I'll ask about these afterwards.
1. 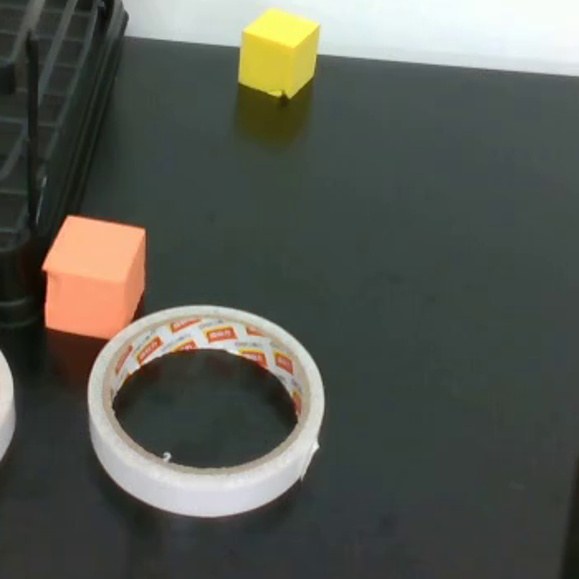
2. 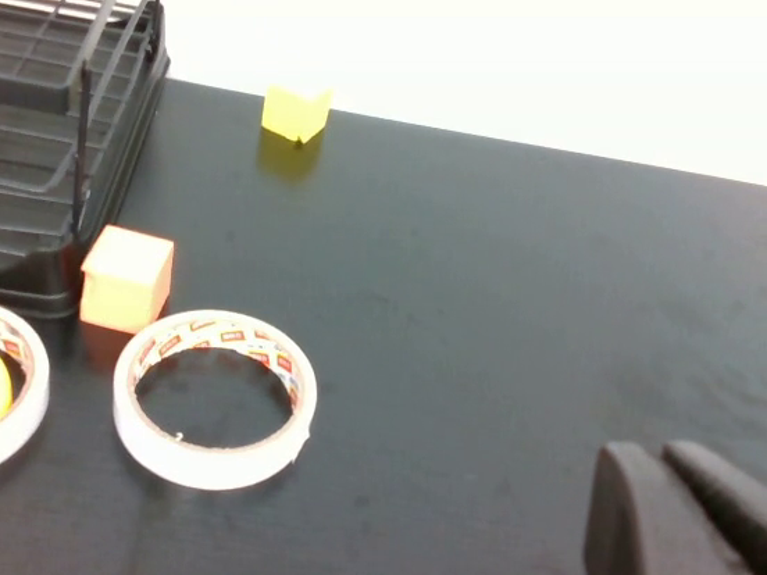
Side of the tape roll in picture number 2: left.
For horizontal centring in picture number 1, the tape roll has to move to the right.
